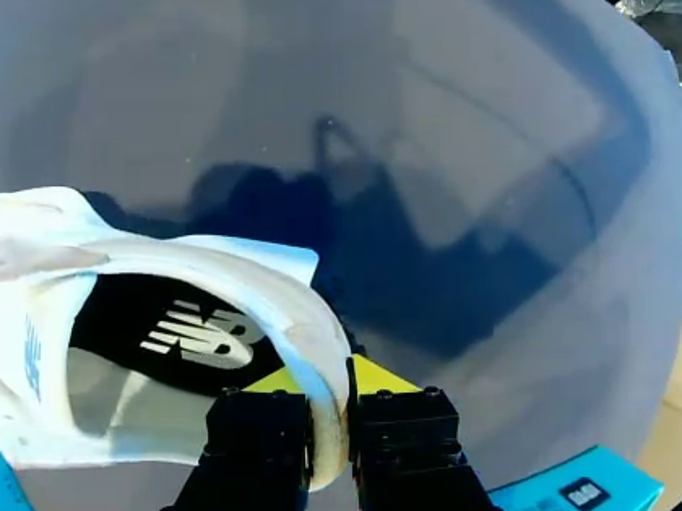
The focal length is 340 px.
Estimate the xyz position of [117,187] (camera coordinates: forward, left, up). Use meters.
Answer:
(0.208, 0.162, 0.046)

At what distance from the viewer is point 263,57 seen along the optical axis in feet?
0.715

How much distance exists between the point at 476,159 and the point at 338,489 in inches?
12.23

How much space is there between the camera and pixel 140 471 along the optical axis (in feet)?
0.749

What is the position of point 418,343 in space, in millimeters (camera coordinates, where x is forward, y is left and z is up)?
(259, -60, -69)

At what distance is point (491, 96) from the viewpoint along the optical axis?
0.253m

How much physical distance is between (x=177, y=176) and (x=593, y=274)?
1.303 ft

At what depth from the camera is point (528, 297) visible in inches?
10.87

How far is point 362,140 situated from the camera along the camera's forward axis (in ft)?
0.777

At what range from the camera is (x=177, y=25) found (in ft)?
0.662

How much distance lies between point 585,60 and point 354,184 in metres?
0.325

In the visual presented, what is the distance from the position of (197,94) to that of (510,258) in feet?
0.923

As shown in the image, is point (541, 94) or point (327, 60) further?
point (541, 94)

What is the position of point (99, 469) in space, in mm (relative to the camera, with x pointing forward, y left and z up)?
(220, 227, -214)

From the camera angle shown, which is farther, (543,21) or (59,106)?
(543,21)

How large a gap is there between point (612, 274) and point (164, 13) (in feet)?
1.684

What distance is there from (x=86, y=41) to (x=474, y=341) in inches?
16.54

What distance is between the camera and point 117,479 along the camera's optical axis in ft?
0.737

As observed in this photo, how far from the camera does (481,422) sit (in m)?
0.281

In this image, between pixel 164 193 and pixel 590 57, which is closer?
pixel 164 193

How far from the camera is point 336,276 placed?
242 millimetres
